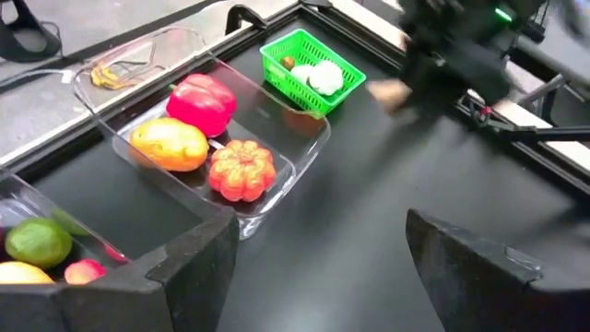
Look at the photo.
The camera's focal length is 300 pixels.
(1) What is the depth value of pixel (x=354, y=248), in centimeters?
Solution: 40.1 centimeters.
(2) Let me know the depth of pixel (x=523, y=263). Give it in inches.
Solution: 2.6 inches.
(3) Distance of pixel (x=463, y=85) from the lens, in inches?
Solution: 11.5 inches.
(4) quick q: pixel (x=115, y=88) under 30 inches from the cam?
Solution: Yes.
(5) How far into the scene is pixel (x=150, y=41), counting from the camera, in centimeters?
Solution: 36.5 centimeters.
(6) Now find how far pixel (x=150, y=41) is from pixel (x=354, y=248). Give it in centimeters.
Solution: 37.0 centimeters.
